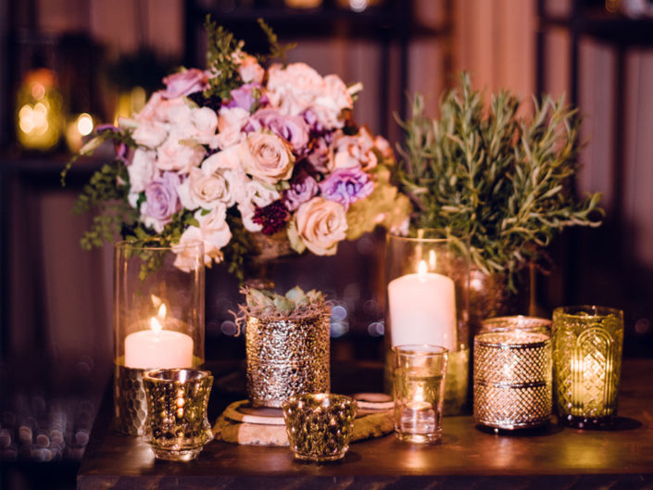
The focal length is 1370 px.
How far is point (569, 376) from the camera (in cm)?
146.6
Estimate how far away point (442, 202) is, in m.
1.628
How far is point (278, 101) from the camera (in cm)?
156.2
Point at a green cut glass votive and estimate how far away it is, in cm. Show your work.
Pixel: (587, 364)
Edges: (586, 427), (588, 306)
Apparent span = √((588 − 586)² + (427 − 306)²) = 121 px
Physical span ≈ 12.9 cm
Depth = focal length × physical span / apparent span = 1370 × 12.9 / 121 = 146.1 cm
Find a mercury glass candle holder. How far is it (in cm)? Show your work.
Pixel: (154, 320)
Edges: (130, 433), (169, 246)
Apparent span = √((169 − 130)² + (433 − 246)²) = 191 px
Physical span ≈ 20.7 cm
Depth = focal length × physical span / apparent span = 1370 × 20.7 / 191 = 148.5 cm
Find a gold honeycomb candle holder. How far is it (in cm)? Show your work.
Pixel: (512, 379)
Edges: (512, 331), (512, 429)
Apparent span = 429 − 331 = 98 px
Physical span ≈ 10.3 cm
Depth = focal length × physical span / apparent span = 1370 × 10.3 / 98 = 144.0 cm
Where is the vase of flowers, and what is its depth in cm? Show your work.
Pixel: (244, 161)
Edges: (67, 167), (392, 156)
Apparent span = √((392 − 67)² + (167 − 156)²) = 325 px
Physical span ≈ 36.9 cm
Depth = focal length × physical span / apparent span = 1370 × 36.9 / 325 = 155.5 cm
